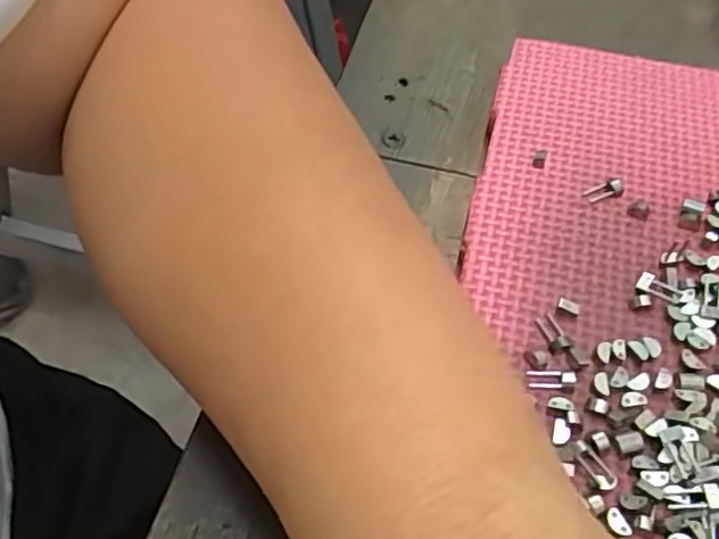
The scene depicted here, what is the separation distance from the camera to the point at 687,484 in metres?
0.173

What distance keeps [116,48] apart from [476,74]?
0.147 metres

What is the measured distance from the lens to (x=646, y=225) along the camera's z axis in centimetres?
22.4

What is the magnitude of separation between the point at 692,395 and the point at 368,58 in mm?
179

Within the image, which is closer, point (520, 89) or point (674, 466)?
point (674, 466)

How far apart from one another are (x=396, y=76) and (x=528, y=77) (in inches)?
2.06

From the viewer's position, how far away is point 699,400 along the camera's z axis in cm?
18.8

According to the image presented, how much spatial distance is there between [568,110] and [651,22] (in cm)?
10.6

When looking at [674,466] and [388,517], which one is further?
[674,466]

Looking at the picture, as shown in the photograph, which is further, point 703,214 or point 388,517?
point 703,214

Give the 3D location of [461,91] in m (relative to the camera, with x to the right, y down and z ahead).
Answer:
(0.040, -0.070, 0.284)

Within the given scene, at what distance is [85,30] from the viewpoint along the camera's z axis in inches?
7.79

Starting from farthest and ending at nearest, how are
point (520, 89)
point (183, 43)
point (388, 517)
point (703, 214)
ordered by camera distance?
1. point (520, 89)
2. point (703, 214)
3. point (183, 43)
4. point (388, 517)

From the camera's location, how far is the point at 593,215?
22.6 centimetres

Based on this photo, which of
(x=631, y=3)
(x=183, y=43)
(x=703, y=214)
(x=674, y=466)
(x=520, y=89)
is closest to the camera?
(x=674, y=466)

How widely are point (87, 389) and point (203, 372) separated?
268 mm

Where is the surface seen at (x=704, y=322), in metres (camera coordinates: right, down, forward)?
(0.096, 0.015, 0.201)

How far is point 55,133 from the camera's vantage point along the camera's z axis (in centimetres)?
21.8

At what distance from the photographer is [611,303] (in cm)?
20.7

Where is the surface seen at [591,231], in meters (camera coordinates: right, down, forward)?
(0.071, -0.012, 0.223)

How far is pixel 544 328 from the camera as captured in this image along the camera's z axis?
0.202 m

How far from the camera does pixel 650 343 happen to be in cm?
19.7
